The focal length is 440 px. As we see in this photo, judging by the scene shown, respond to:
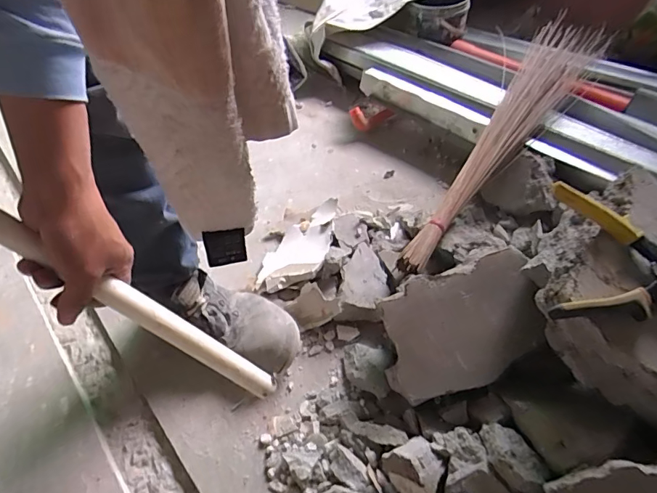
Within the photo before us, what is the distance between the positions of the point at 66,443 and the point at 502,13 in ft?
5.238

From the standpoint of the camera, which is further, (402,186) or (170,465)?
(402,186)

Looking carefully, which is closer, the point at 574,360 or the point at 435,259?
the point at 574,360

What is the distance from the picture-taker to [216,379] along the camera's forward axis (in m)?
0.686

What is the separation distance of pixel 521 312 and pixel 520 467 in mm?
189

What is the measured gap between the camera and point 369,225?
869mm

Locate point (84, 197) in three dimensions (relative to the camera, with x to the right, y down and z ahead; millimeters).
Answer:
(-199, -39, 353)

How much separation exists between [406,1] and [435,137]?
16.34 inches

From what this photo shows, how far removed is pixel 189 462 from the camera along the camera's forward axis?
0.595 m

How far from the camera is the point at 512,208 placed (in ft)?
2.909

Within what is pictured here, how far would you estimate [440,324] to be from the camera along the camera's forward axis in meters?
0.607

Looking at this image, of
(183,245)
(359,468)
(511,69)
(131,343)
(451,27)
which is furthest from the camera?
(451,27)

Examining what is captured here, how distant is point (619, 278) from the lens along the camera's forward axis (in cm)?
49.2

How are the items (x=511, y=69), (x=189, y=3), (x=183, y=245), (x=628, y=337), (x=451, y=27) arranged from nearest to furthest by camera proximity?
(x=189, y=3) → (x=628, y=337) → (x=183, y=245) → (x=511, y=69) → (x=451, y=27)

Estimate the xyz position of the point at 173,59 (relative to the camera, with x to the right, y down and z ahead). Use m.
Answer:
(-0.059, -0.070, 0.166)

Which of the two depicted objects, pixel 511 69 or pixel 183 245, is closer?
pixel 183 245

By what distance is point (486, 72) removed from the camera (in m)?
1.029

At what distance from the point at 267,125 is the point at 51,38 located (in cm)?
23.9

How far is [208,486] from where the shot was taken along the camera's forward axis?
57.5 cm

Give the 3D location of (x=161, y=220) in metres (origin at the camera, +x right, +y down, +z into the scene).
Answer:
(-0.220, -0.034, 0.573)

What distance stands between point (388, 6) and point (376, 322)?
96.4 cm

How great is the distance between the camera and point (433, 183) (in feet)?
3.235

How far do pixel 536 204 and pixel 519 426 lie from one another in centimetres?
45.5
